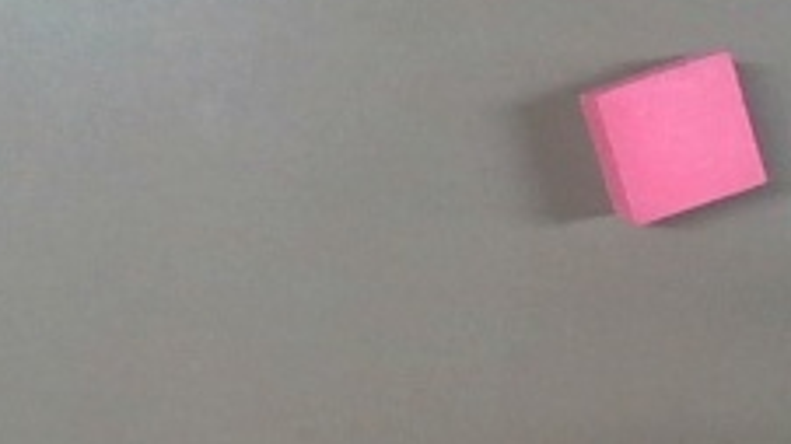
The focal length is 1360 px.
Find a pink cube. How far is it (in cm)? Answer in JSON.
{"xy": [670, 127], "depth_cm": 57.3}
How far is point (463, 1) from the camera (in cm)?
62.7
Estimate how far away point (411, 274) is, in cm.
64.7
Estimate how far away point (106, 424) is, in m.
0.664
